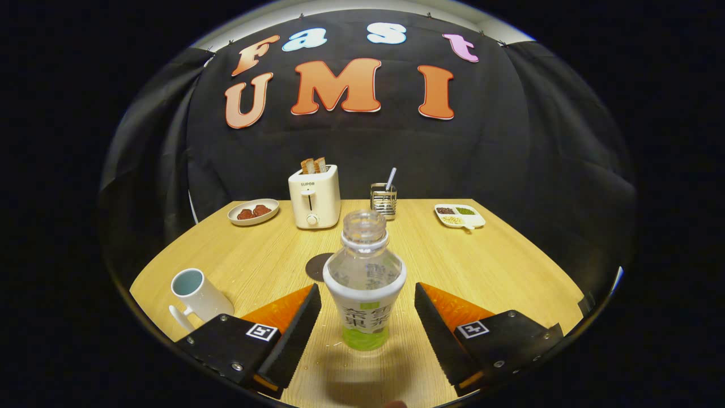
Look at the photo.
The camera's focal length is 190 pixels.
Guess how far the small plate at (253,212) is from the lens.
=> 0.55m.
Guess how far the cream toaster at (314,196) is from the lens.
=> 0.44m.
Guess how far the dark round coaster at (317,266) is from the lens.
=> 0.35m.
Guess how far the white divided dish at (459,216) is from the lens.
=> 0.52m.
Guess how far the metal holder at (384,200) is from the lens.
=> 0.53m.
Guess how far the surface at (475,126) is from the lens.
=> 0.58m.
